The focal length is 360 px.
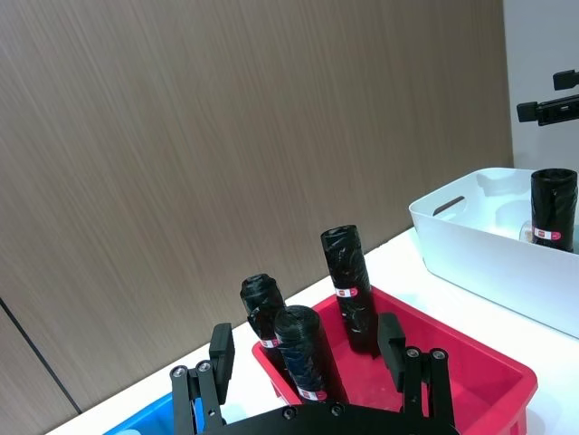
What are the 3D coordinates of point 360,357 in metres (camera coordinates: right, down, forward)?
(0.089, 0.186, 0.456)

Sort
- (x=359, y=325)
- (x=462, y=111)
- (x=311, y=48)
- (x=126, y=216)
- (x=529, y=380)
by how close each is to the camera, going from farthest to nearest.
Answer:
(x=462, y=111)
(x=311, y=48)
(x=126, y=216)
(x=359, y=325)
(x=529, y=380)

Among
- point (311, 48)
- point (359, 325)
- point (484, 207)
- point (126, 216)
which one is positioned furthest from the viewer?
point (484, 207)

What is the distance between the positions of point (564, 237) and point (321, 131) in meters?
0.374

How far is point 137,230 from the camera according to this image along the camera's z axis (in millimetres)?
508

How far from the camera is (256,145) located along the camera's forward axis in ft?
1.853

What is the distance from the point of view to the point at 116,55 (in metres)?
0.457

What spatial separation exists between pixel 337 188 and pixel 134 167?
1.117 feet

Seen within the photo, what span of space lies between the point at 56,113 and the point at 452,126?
70.7 cm

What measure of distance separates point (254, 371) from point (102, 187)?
32.8 cm

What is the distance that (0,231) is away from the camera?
43.6 cm

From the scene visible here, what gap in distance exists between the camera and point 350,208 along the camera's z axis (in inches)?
26.36

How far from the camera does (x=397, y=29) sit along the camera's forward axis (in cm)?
64.2

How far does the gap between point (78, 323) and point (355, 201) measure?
487 mm

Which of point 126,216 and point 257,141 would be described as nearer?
point 126,216

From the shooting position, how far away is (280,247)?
2.025ft

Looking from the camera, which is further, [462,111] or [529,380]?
[462,111]

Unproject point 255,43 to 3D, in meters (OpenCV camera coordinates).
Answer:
(-0.053, -0.255, 0.534)

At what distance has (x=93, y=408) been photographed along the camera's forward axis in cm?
52.0

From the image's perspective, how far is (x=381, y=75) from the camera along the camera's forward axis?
0.645 metres

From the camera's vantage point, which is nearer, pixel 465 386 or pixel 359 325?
pixel 465 386

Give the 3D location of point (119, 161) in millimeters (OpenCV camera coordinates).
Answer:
(-232, -69, 482)

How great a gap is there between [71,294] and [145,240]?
0.119 metres
